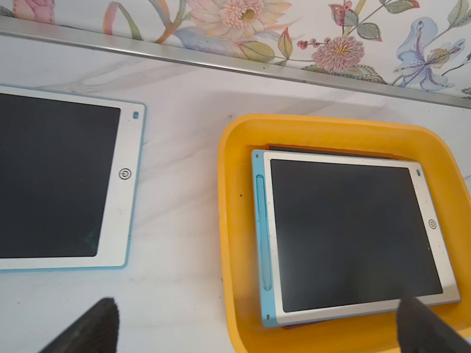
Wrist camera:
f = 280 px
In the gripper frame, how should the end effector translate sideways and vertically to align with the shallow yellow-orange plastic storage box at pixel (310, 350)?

4.9 centimetres right and 19.9 centimetres down

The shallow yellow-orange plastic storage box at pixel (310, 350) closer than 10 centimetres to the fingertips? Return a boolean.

false

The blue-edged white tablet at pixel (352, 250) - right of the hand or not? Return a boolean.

true

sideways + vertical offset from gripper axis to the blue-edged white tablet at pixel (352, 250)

11.8 centimetres right and 17.9 centimetres down

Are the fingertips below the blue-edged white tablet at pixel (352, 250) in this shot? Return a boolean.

true

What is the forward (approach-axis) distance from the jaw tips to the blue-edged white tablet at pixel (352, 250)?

20.9 centimetres

